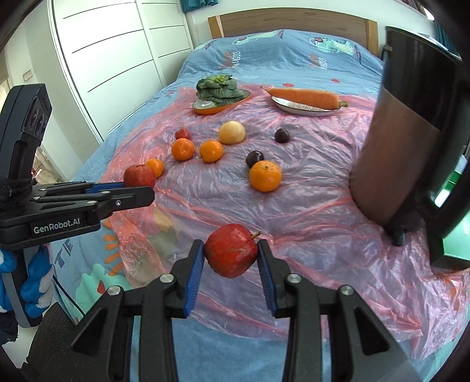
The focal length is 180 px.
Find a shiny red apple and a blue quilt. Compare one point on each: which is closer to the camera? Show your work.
Shiny red apple: pixel (231, 249), depth ≈ 10.4 cm
Blue quilt: pixel (288, 58), depth ≈ 75.6 cm
Comparison: 10.4 < 75.6
Answer: shiny red apple
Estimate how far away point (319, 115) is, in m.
0.35
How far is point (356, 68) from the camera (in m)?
0.68
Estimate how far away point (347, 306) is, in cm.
5.2
